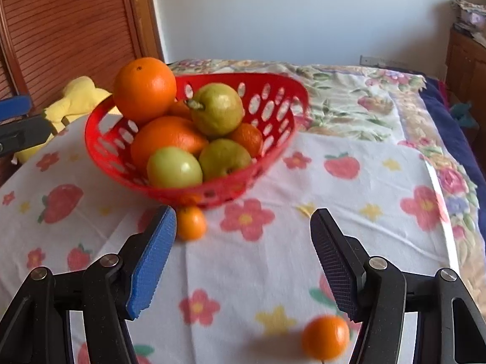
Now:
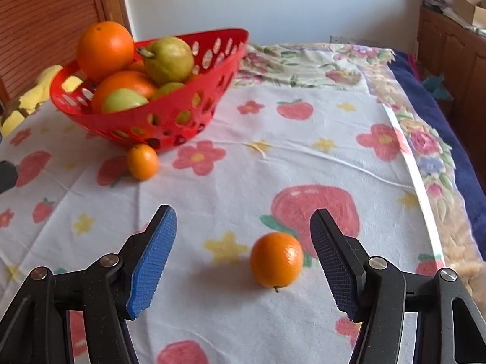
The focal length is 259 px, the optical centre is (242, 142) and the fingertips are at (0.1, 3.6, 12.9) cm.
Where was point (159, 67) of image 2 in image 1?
[209, 121]
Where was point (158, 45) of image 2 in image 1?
[207, 96]
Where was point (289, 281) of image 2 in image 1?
[335, 355]
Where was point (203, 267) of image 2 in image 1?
[254, 339]
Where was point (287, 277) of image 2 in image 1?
[334, 352]
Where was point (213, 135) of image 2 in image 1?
[260, 194]
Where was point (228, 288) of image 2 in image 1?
[277, 358]
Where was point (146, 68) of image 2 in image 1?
[193, 117]
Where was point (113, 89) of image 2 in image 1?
[158, 145]
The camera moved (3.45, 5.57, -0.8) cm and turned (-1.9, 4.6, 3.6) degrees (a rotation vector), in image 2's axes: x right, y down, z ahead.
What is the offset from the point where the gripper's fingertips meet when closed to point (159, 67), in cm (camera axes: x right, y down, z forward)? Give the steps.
In image 1: (209, 121)
Lens distortion: too large to triangulate
Depth by eye ≈ 27.0 cm
Right of the camera ≈ -9.3 cm
Down from the camera ≈ -8.5 cm
From the fingertips = (right, down, depth) - fingertips = (-9.3, -8.5, 27.0) - (0.1, 3.6, 12.9) = (-9.4, -12.1, 14.1) cm
Is that point where the fingertips would close? no
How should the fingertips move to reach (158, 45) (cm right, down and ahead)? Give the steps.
In image 1: (207, 96)
Lens distortion: too large to triangulate
Depth by eye ≈ 26.6 cm
Right of the camera ≈ -9.5 cm
Down from the camera ≈ -11.0 cm
From the fingertips = (right, down, depth) - fingertips = (-9.5, -11.0, 26.6) - (0.1, 3.6, 12.9) = (-9.6, -14.6, 13.7) cm
Is that point where the fingertips would close? no
